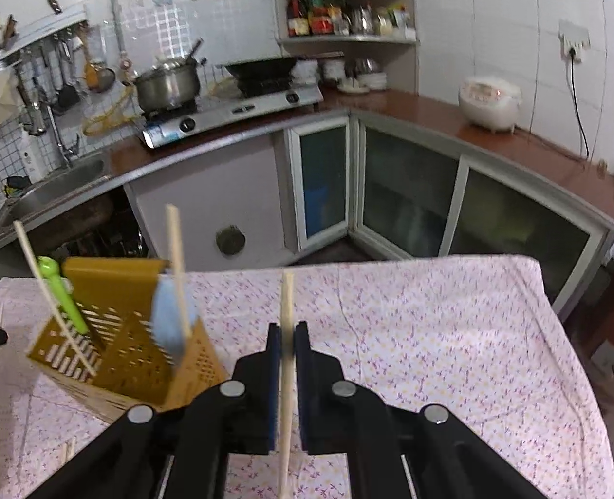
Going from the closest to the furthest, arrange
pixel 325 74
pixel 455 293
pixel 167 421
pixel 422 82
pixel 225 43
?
pixel 167 421, pixel 455 293, pixel 225 43, pixel 422 82, pixel 325 74

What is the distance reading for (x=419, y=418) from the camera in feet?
0.219

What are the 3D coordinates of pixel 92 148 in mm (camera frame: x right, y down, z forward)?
(-959, -465, 1046)

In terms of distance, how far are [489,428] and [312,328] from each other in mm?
233

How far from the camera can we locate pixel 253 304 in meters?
0.367

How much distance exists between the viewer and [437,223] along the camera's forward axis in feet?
3.561

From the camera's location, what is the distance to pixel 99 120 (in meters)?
0.995

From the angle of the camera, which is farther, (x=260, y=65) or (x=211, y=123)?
(x=260, y=65)

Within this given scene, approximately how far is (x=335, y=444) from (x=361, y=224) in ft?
4.770

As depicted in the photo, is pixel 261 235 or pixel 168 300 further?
pixel 261 235

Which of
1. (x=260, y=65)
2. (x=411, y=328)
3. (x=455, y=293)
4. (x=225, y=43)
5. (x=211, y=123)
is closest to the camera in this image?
(x=411, y=328)

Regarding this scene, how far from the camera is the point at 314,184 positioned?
1270 mm

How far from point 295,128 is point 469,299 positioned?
2.992ft

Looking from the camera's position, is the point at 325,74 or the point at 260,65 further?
the point at 325,74

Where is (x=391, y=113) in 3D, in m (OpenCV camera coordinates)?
(0.338, -0.533, 1.063)

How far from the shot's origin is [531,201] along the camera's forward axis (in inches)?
27.93

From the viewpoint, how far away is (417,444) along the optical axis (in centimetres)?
6.3

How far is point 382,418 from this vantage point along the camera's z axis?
6.6 cm

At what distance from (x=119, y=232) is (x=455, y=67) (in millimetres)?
1859

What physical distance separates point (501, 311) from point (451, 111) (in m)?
1.136

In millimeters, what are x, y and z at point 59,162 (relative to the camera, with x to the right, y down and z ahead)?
(-1119, -408, 976)

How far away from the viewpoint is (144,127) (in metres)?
0.814

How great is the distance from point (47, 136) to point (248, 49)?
1089mm
